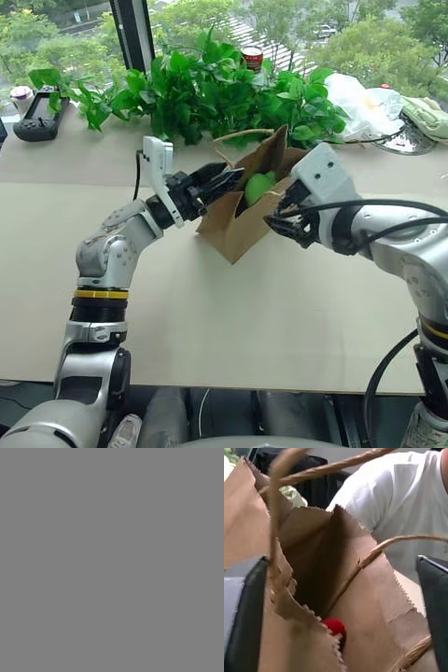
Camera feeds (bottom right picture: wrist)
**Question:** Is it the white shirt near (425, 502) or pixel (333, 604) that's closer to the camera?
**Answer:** That's pixel (333, 604).

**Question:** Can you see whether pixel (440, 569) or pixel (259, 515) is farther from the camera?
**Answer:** Farther: pixel (259, 515)

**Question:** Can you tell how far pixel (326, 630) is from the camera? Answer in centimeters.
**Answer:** I'd say 10.5 centimeters.

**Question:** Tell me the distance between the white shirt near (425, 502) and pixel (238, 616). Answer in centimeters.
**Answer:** Roughly 84.6 centimeters.

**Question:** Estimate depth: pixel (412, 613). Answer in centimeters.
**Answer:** Close to 13.0 centimeters.

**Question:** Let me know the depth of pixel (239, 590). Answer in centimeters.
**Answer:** 7.5 centimeters.

